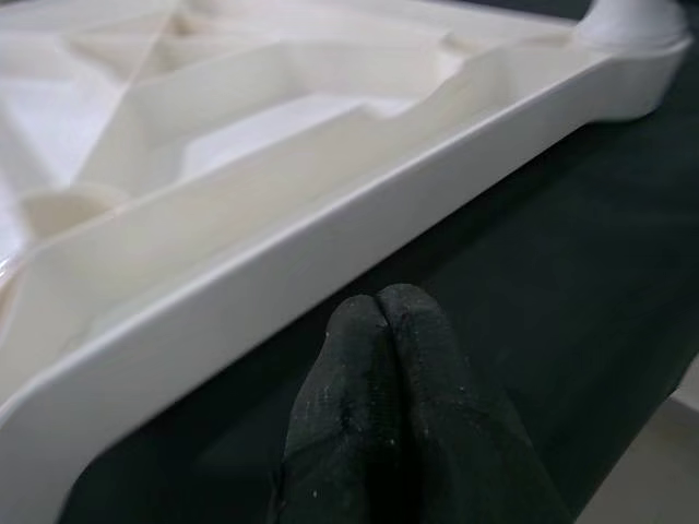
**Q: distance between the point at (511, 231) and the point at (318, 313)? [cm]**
Looks like 7.1 centimeters.

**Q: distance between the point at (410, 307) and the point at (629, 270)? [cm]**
Looks like 10.1 centimeters.

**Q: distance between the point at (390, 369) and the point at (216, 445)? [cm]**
Looks like 5.7 centimeters.

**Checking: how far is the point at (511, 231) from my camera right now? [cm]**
Looks like 14.7 centimeters.

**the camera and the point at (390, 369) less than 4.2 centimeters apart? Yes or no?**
No

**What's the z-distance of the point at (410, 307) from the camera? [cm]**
I'd say 7.9 centimeters.

